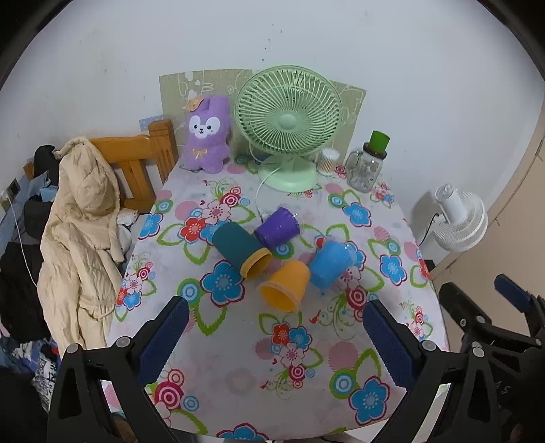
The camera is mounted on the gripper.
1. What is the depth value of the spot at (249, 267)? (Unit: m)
Roughly 0.347 m.
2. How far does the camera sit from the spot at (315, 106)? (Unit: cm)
Maybe 33.4 cm.
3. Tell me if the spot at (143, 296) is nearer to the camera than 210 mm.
no
